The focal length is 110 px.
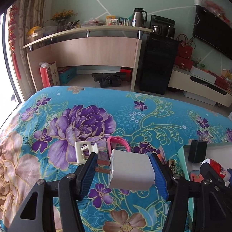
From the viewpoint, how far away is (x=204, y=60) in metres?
1.116

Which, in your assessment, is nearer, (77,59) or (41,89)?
(41,89)

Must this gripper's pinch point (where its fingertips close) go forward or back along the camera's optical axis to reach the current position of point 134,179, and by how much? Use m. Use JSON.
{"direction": "back", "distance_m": 0.042}

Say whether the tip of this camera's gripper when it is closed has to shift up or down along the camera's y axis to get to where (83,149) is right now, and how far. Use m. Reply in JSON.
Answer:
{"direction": "down", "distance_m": 0.020}

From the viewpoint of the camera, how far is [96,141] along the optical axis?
252 millimetres

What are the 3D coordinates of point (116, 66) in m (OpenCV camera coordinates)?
(0.003, -0.649, 1.331)

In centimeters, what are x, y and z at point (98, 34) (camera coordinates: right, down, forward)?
(-25.3, -113.7, 118.9)

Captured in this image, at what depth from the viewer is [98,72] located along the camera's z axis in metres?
1.578

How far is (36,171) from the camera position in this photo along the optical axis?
17.6 cm

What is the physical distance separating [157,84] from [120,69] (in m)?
0.585

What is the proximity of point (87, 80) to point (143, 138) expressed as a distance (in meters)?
1.372

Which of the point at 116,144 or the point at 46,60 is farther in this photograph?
the point at 46,60

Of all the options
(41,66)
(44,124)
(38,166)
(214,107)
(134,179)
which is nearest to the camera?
(134,179)

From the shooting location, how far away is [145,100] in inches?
14.46

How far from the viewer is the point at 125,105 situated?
34.6cm

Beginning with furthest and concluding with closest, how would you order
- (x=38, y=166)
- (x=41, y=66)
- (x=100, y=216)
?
(x=41, y=66) → (x=38, y=166) → (x=100, y=216)

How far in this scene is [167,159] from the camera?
0.724ft

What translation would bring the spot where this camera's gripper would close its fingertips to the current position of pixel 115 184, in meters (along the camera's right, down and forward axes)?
(-0.009, 0.015, -0.040)

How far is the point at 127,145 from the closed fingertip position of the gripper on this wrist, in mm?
109

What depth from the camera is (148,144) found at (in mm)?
252

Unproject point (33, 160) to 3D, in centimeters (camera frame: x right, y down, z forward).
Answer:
(-20.3, 10.0, 19.5)

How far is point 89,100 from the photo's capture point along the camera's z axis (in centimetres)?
36.8

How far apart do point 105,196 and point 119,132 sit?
156 millimetres

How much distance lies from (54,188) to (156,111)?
332 millimetres

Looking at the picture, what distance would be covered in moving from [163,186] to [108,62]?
145.1cm

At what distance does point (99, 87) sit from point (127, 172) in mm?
1273

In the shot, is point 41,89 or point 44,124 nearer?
point 44,124
